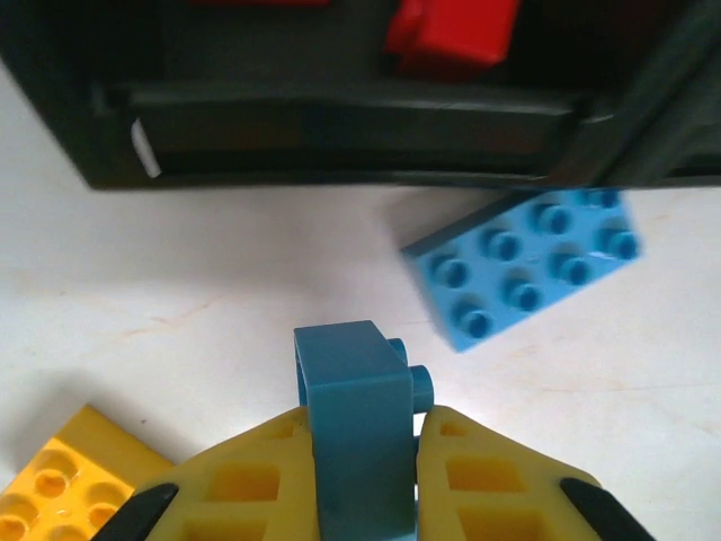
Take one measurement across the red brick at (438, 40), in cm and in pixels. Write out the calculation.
Actual size: about 3.2 cm
Opposite edges: (385, 40), (510, 40)
Apparent size = 510 - 385 = 125 px
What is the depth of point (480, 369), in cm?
15.1
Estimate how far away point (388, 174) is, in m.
0.103
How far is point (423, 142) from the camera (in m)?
0.098
